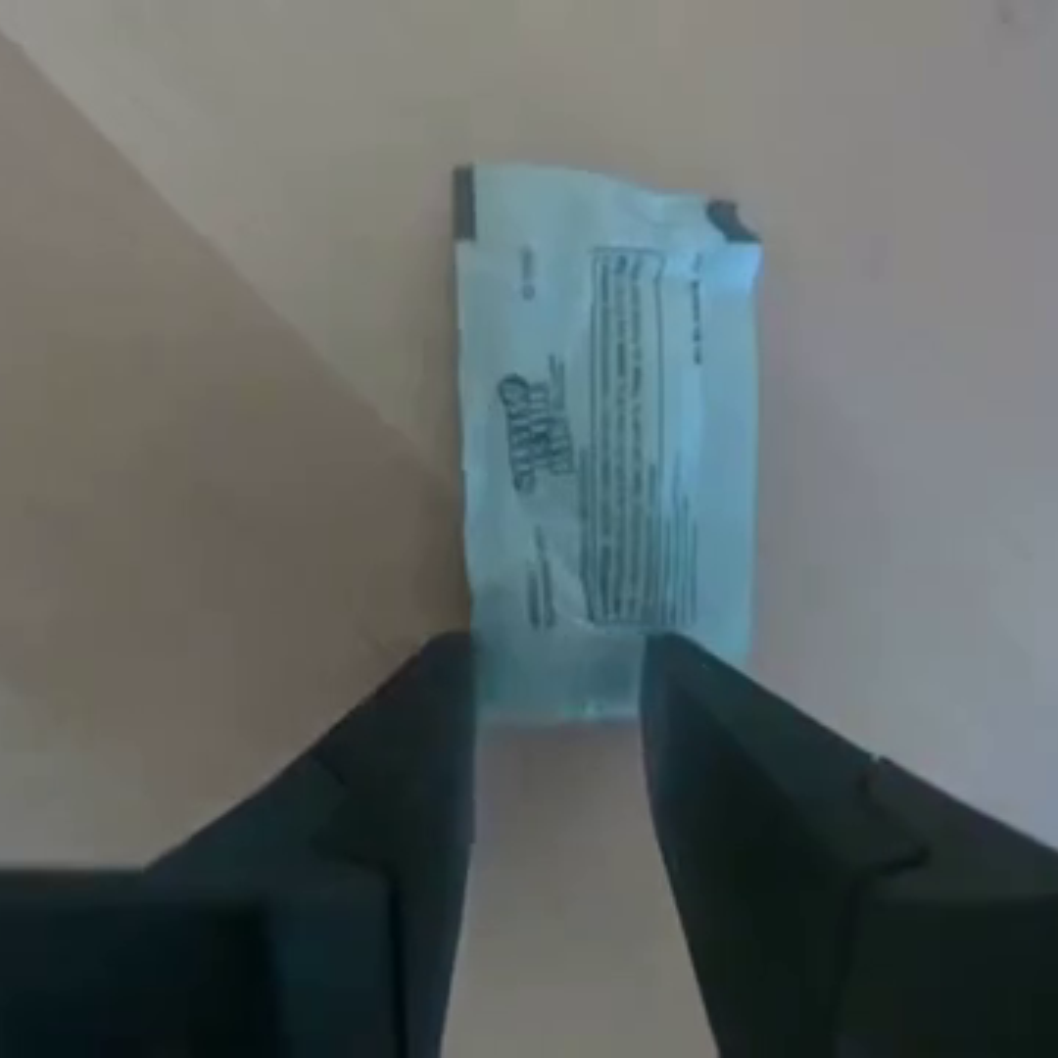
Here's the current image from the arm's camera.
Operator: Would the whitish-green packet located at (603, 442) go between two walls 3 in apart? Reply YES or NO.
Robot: YES
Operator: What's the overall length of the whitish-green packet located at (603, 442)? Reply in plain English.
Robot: That's around 2.3 in.
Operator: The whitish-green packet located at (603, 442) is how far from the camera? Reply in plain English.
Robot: Approximately 4.1 in.
